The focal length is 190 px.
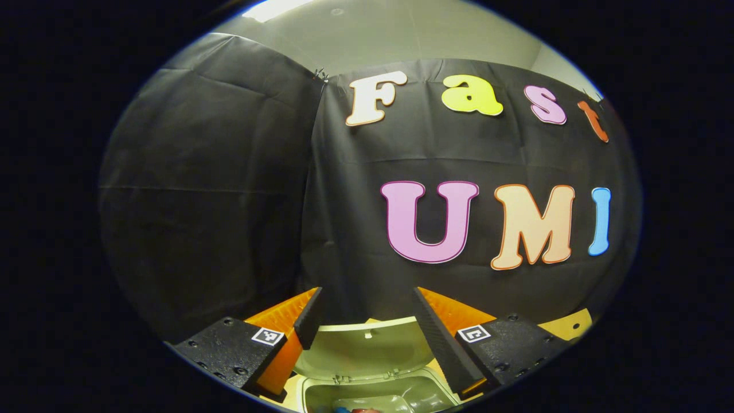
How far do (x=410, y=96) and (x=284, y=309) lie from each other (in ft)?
2.47

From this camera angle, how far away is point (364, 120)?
62.4 centimetres

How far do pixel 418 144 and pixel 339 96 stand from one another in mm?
473

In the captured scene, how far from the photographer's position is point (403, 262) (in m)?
0.56

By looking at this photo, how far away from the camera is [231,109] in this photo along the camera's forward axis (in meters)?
0.34

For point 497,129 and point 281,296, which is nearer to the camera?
point 497,129

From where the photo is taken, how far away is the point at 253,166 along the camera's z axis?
1.511ft

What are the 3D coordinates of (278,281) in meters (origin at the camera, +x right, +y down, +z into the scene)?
(-0.327, 0.308, 0.568)

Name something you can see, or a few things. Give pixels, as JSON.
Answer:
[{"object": "raised lid", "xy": [362, 350]}]

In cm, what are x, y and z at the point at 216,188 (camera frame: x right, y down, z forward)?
(-39.6, -5.9, 35.3)

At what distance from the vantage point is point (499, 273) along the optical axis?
42.1cm

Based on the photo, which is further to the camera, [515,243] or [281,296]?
[281,296]

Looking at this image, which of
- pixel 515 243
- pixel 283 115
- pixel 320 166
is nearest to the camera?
pixel 515 243

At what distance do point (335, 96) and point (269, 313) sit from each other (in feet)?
2.91

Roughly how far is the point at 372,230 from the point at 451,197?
28.1 cm

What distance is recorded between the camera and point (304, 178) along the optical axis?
0.68 m

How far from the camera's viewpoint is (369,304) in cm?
61.7

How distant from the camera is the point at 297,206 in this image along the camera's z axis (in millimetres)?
657
